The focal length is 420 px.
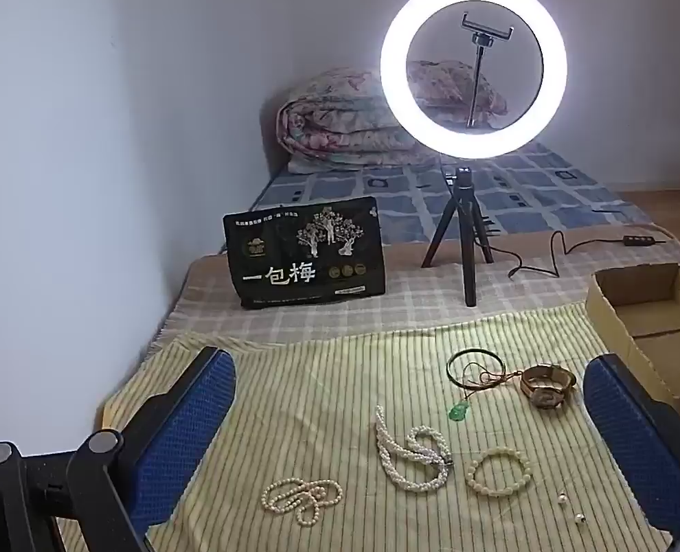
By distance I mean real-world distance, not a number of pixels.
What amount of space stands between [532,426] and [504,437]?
0.112 ft

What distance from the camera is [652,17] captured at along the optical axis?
50.57 inches

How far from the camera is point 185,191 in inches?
29.57

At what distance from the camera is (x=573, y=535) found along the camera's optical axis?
27.3 cm

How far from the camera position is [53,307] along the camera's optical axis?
396 mm

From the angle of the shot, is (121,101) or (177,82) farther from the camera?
(177,82)

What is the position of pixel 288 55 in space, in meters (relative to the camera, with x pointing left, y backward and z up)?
(0.235, -1.562, 0.887)

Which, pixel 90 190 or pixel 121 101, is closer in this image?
pixel 90 190

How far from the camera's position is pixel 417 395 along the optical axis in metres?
0.461

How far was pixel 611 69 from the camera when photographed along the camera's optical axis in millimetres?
1466

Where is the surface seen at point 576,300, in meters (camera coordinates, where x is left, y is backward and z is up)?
(-0.352, -0.566, -0.043)

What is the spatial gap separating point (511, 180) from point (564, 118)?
84.4cm

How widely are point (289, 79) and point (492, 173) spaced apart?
36.83 inches

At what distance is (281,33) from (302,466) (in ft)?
4.987

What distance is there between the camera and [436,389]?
46.6 cm

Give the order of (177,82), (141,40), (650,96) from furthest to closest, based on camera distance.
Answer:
(650,96), (177,82), (141,40)

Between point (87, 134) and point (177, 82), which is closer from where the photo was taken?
point (87, 134)

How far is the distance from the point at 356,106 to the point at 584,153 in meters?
1.195

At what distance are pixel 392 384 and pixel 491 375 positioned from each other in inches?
4.59

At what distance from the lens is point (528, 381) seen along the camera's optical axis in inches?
17.71

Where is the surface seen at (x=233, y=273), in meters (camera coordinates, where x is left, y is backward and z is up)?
(0.163, -0.632, 0.002)

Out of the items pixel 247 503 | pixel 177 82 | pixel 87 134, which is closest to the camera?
pixel 247 503

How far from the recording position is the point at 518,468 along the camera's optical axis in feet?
1.146
